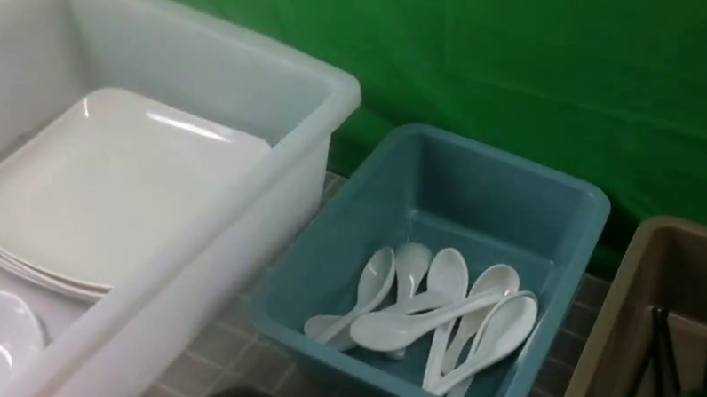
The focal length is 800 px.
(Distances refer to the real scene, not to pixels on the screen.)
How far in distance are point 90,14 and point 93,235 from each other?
10.29 inches

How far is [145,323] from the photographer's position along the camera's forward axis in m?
0.628

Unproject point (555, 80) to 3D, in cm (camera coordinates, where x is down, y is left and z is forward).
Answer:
(-10.5, -17.9, 70.6)

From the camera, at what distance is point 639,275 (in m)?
0.687

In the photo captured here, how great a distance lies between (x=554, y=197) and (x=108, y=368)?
42.0cm

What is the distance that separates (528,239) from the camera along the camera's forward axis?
80.4 cm

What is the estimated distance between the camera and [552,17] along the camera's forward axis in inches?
26.48

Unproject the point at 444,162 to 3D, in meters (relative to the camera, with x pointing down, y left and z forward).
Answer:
(-0.037, -0.091, 0.808)

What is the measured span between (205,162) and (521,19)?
0.354 m

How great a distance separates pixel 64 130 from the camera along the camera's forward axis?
0.878 meters

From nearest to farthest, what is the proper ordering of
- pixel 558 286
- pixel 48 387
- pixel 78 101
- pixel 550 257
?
pixel 48 387 < pixel 558 286 < pixel 550 257 < pixel 78 101

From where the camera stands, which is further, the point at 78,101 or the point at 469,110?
the point at 78,101

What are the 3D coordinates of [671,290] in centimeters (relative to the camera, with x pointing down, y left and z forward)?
(8.8, -30.1, 73.9)

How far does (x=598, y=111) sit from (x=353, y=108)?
227mm

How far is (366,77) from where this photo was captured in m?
0.819

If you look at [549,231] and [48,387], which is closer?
[48,387]

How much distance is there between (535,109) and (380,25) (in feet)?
0.545

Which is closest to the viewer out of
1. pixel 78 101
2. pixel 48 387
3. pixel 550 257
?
pixel 48 387

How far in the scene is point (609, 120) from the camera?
2.298ft

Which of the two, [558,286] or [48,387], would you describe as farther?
[558,286]

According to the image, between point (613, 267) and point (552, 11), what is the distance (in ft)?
0.879

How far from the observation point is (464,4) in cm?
71.0

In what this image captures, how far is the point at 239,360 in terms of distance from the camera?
71.3 cm
